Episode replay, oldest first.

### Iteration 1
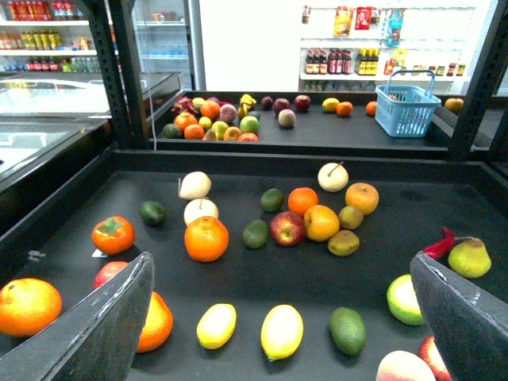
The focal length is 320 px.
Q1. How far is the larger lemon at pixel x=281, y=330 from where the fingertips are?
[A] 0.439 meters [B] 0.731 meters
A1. [A] 0.439 meters


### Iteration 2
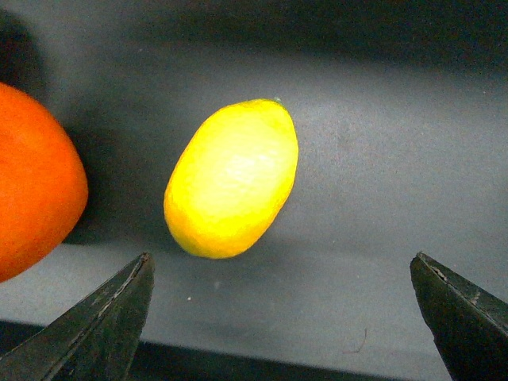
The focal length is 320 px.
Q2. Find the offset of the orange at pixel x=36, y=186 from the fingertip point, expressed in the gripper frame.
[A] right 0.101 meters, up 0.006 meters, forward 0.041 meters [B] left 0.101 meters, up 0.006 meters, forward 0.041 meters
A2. [B] left 0.101 meters, up 0.006 meters, forward 0.041 meters

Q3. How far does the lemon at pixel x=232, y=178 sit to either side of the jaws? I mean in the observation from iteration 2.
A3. left 0.017 meters

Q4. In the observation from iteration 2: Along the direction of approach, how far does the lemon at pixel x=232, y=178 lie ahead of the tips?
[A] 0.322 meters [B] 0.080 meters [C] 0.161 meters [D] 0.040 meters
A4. [D] 0.040 meters

